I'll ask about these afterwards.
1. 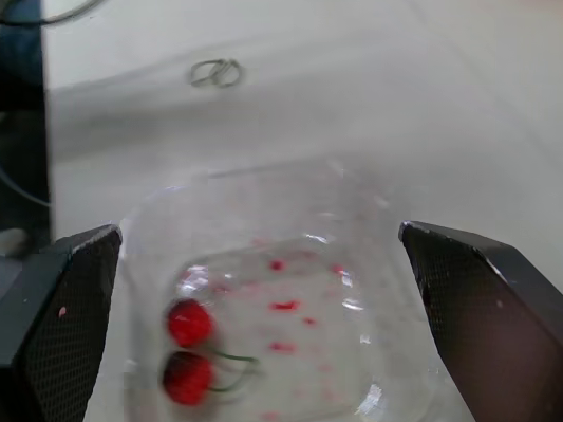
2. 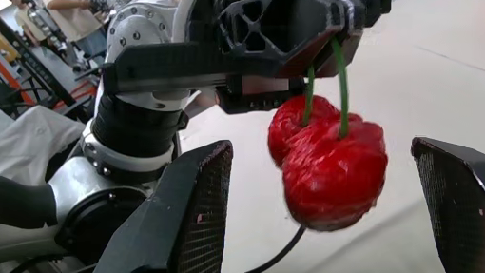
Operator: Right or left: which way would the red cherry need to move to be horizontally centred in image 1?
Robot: Right.
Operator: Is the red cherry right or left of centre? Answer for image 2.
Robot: Right.
